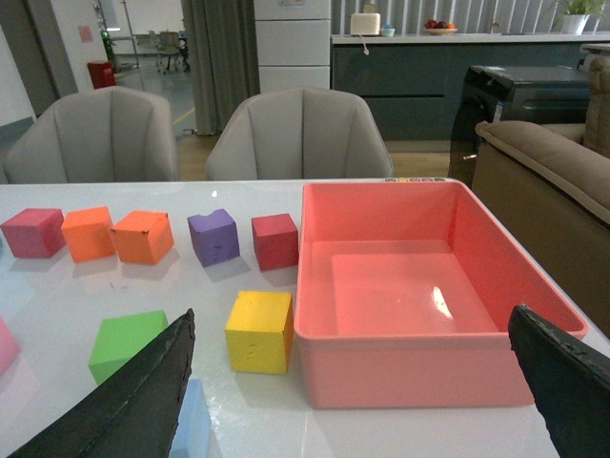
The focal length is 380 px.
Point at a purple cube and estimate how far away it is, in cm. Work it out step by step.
Pixel: (214, 240)
Opposite edges: (209, 214), (221, 262)
Apparent size = √((221 − 209)² + (262 − 214)²) = 49 px
Physical size ≈ 7.5 cm
Distance from the camera = focal length × physical size ÷ apparent size = 380 × 7.5 ÷ 49 = 58.2 cm
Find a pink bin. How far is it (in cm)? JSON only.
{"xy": [414, 279], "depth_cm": 53.8}
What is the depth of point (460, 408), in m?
0.36
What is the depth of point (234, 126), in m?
1.01
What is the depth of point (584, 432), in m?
0.08
